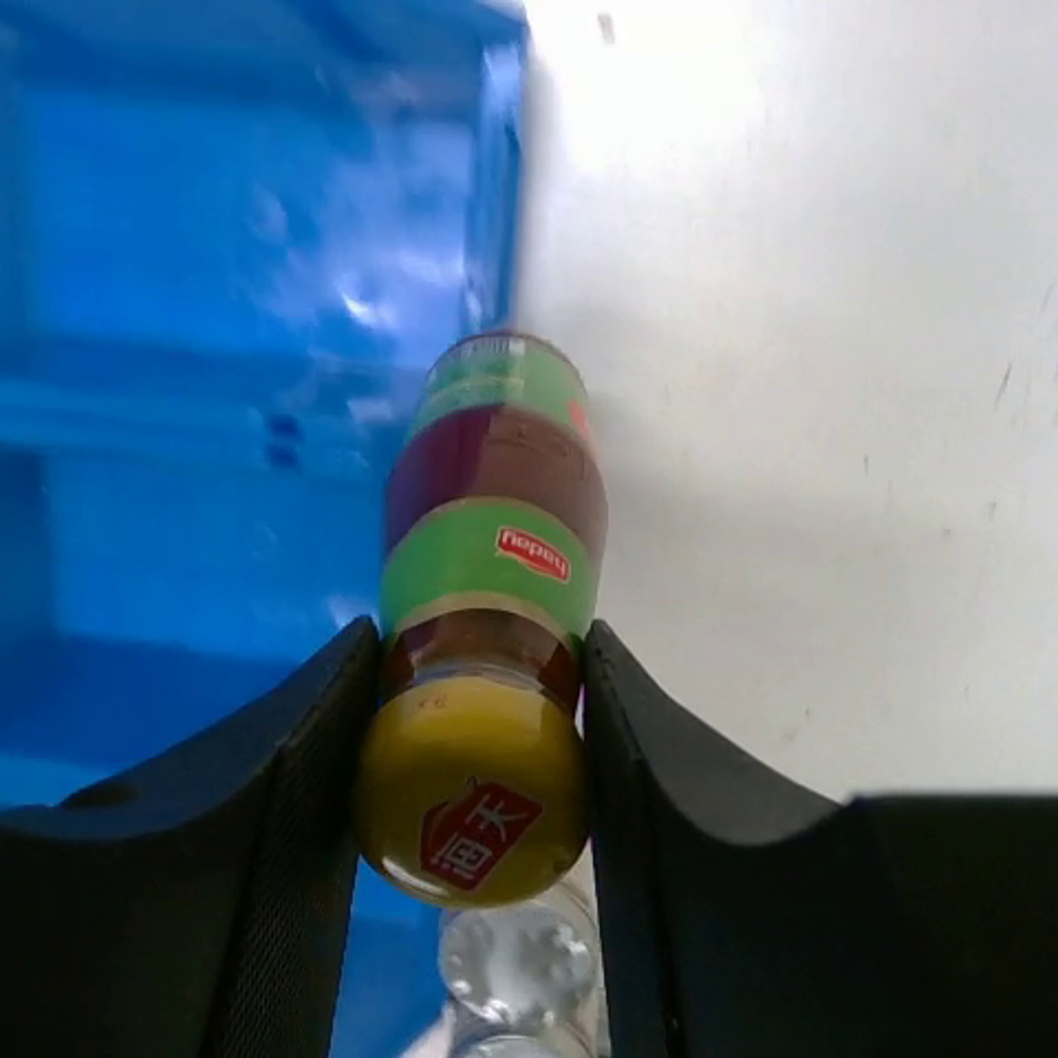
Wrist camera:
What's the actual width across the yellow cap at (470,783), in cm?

3.0 centimeters

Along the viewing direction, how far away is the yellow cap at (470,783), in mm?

109 millimeters

